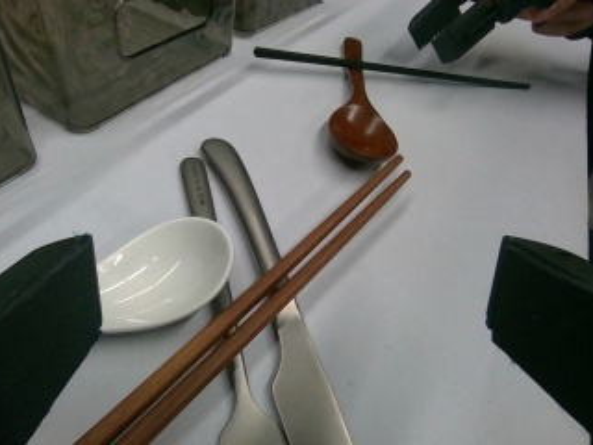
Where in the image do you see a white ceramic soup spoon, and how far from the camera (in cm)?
(164, 269), 15.1 cm

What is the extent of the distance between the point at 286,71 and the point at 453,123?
0.126 meters

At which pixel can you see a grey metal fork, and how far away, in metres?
(202,197), 0.192 metres

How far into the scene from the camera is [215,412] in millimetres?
133

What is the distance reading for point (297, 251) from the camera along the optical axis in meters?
0.169

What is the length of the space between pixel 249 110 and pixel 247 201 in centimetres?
8.8

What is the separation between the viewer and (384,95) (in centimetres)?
30.7

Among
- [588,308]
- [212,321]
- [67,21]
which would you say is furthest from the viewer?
[67,21]

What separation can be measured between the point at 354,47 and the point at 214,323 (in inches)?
10.99

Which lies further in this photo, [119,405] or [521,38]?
[521,38]

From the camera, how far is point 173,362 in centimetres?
12.9

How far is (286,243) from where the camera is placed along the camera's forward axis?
19.0cm

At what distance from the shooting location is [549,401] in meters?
0.165

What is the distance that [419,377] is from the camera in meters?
0.159

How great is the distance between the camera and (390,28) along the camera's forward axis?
1.302ft

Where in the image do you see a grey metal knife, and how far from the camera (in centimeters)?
[254, 223], 18.7 centimeters

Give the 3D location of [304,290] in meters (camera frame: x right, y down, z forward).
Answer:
(0.003, 0.029, 0.175)

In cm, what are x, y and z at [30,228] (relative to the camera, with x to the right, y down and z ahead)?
(-11.7, 0.3, 16.5)

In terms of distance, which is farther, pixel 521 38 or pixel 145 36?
pixel 521 38
